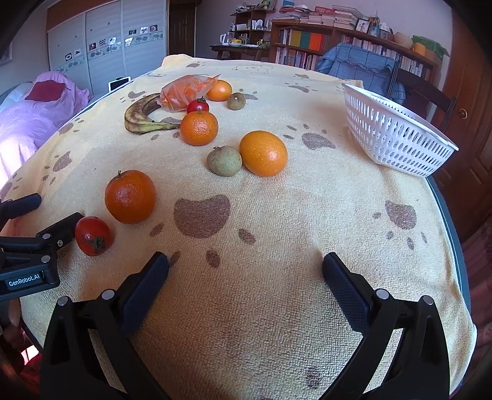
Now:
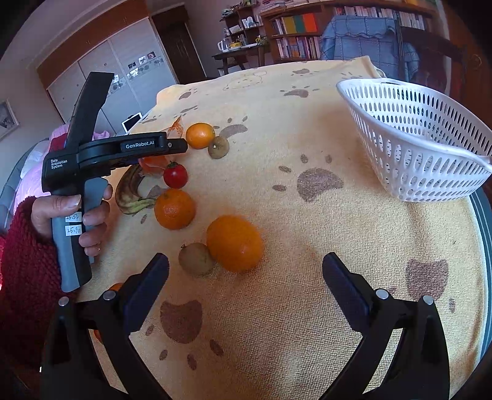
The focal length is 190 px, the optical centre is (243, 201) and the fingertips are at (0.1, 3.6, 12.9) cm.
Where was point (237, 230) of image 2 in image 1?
[269, 140]
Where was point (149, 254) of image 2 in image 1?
[165, 161]
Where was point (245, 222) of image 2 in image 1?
[277, 137]
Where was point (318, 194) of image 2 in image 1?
[318, 147]
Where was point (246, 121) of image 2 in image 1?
[256, 94]
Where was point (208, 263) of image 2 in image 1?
[237, 164]
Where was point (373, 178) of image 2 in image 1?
[357, 149]
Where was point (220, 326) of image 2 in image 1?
[251, 216]
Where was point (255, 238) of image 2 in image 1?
[282, 151]
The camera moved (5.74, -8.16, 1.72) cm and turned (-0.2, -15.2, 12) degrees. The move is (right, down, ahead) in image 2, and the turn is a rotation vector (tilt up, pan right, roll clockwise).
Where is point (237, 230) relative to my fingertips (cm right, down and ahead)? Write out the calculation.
Match in image 1: (269, 140)
Lens distortion: small
Without the rotation = (269, 140) rotated by (0.2, 15.2, -12) degrees = (308, 125)
Parallax in y = 125 - 230 = -105 px
Pixels from centre = 125 - 201 = -76 px
Depth = (focal length · move down - pixels from centre · move ahead) / parallax = (190 · (-8.16) - (-76) · 1.72) / (-105) = (-1550.4 - (-130.72)) / (-105) = -1419.68 / (-105) = 13.5 cm
Right of the camera = (x - centre x) · depth / focal length = (237 - 243) · 13.5 / 190 = -0.4 cm
Down from the camera = (y - centre y) · depth / focal length = (230 - 201) · 13.5 / 190 = 2.1 cm
Offset = (right, down, depth) - fingertips = (-0.4, 2.1, 13.5) - (0.1, 3.6, 12.9) = (-0.5, -1.5, 0.6) cm
Between the fingers? maybe
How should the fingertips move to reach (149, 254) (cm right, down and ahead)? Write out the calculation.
Match in image 1: (165, 161)
Lens distortion: too large to triangulate
Estimated depth ≈ 17.0 cm
Right of the camera ≈ -9.5 cm
Down from the camera ≈ 5.3 cm
Offset = (right, down, depth) - fingertips = (-9.5, 5.3, 17.0) - (0.1, 3.6, 12.9) = (-9.6, 1.7, 4.1) cm
Between the fingers? no
